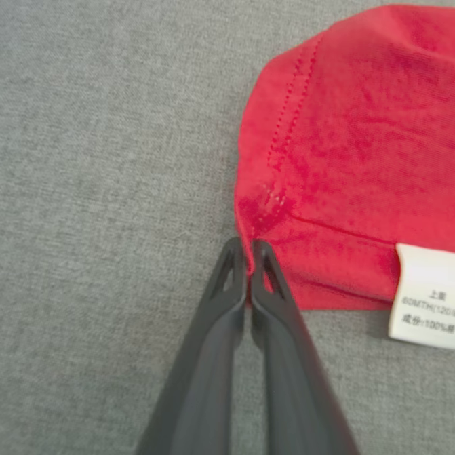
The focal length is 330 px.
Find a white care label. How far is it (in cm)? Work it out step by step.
Location: (438, 285)
Edges: (423, 343), (439, 250)
Size in pixels = sqrt((439 - 423)**2 + (343 - 250)**2) = 94 px
True size ~ 3.0 cm
Distance from the camera = focal length * true size / size in pixels = 330 * 3.0 / 94 = 10.5 cm
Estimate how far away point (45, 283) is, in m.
0.099
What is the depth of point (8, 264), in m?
0.099
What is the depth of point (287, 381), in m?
0.064
